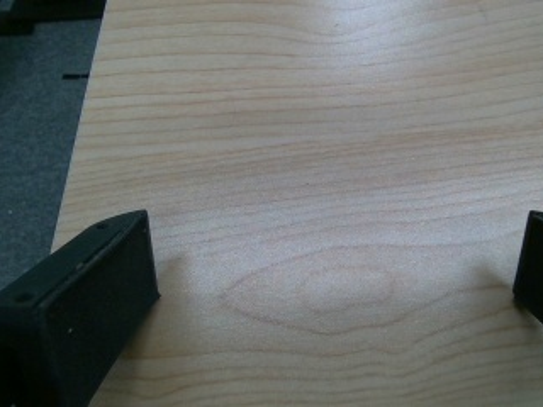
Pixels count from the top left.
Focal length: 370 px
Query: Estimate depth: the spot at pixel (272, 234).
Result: Roughly 10.3 cm.
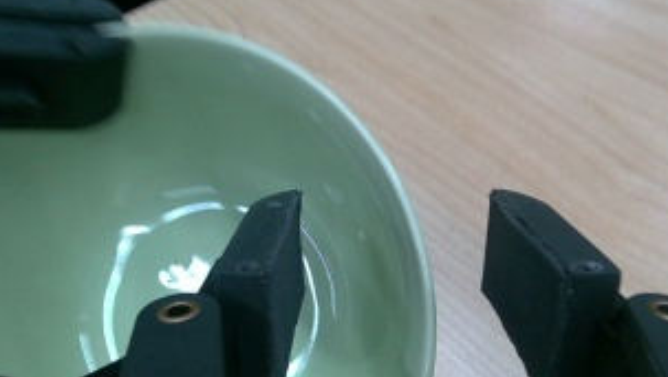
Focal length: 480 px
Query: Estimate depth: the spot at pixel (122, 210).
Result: Roughly 14.4 cm.
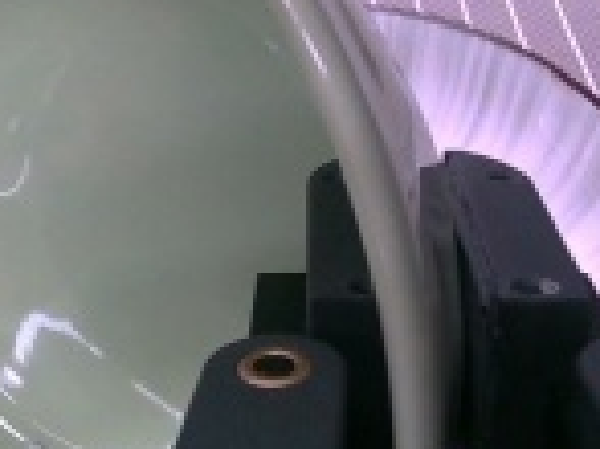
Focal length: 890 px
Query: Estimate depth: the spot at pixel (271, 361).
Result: Roughly 7.5 cm.
